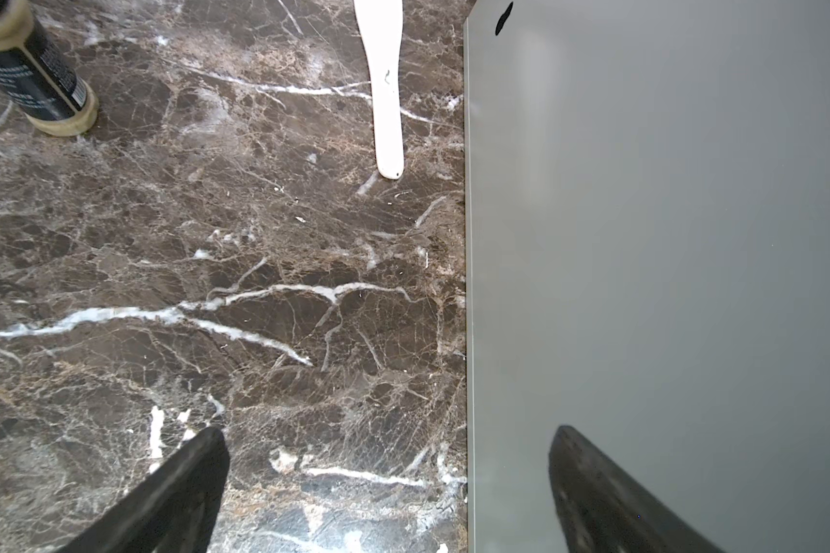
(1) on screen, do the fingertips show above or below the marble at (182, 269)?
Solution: below
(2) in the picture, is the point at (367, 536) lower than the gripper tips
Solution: yes
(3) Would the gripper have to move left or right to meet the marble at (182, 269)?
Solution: left
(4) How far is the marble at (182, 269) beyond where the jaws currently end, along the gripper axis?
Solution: 128mm
